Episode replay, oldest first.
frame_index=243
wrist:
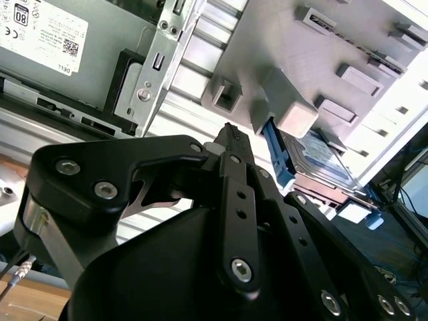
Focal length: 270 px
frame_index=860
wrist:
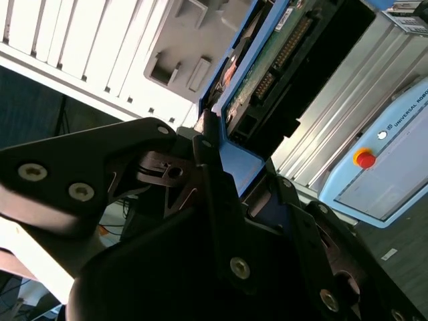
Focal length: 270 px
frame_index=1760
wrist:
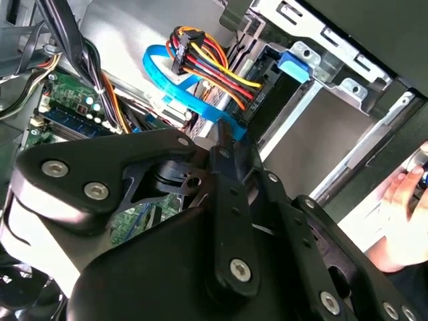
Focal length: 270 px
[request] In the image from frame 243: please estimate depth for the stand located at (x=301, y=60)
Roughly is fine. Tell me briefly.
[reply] Somewhere near 33 centimeters.
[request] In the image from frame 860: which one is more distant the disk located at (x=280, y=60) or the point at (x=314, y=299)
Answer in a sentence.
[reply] The disk located at (x=280, y=60) sits farther back.
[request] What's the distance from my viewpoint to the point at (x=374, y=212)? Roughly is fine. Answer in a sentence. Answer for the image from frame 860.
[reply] The point at (x=374, y=212) sits about 57 centimeters away.
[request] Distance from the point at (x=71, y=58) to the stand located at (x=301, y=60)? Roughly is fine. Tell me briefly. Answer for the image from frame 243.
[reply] 26 centimeters or so.
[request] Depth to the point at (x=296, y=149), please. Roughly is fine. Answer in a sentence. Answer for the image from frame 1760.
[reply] I'd say 25 centimeters.
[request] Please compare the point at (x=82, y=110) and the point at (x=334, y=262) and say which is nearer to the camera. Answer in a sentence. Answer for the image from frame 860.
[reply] I'd say the point at (x=334, y=262).
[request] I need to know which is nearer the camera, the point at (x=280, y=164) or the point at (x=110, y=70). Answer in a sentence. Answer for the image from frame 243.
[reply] I'd say the point at (x=110, y=70).
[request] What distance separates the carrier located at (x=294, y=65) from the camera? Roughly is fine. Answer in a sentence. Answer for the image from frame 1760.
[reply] The depth is 14 centimeters.
